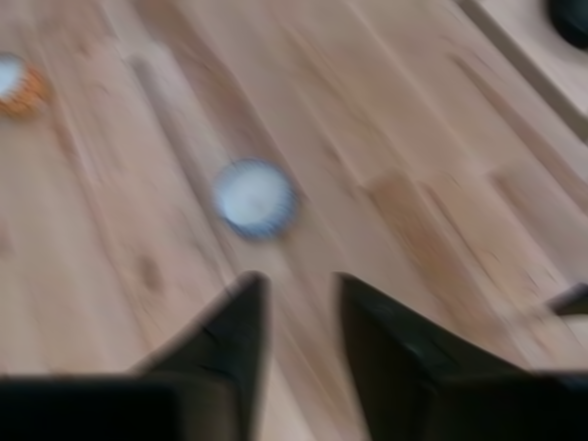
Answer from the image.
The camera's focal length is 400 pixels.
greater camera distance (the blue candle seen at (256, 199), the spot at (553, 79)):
the blue candle seen at (256, 199)
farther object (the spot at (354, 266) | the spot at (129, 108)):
the spot at (129, 108)
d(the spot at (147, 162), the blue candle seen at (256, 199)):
130 mm
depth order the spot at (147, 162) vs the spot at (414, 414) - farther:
the spot at (147, 162)
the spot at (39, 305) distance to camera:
348 mm
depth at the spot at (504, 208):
328 mm
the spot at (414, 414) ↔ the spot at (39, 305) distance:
383 mm
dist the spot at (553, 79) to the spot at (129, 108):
357 mm
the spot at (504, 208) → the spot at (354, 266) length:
128 mm
